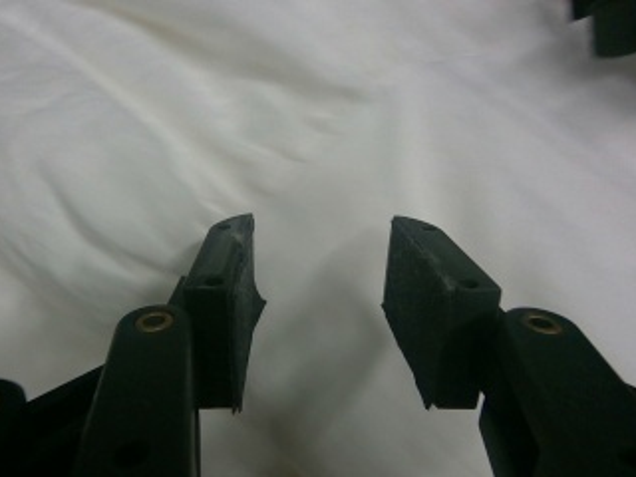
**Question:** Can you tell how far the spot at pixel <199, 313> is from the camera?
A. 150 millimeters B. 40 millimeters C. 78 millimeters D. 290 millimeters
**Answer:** C. 78 millimeters

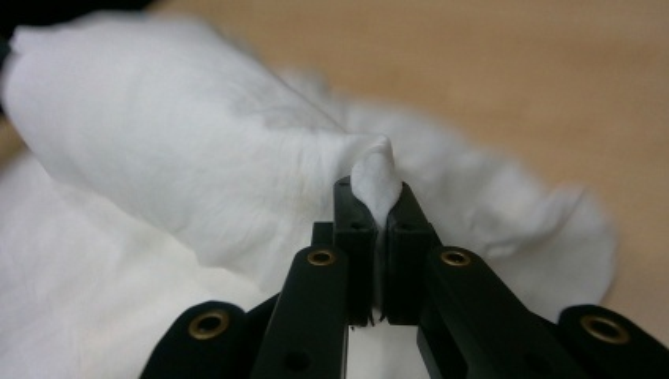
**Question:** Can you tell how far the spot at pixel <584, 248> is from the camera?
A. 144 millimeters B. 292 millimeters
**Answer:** A. 144 millimeters

